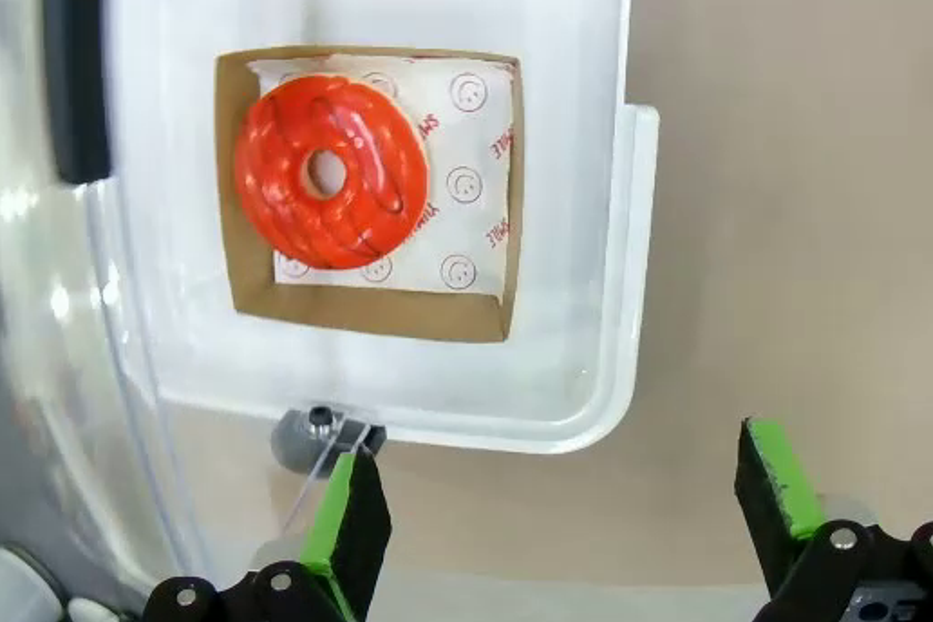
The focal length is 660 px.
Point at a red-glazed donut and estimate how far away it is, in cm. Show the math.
Location: (315, 114)
Opposite edges: (331, 76), (331, 268)
Apparent span = 268 - 76 = 192 px
Real span ≈ 8.6 cm
Distance = focal length × real span / apparent span = 660 × 8.6 / 192 = 29.6 cm
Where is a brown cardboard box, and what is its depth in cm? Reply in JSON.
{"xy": [364, 310], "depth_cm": 31.8}
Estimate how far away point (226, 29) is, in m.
0.292
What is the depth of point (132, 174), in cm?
32.8
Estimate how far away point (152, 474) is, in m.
0.406
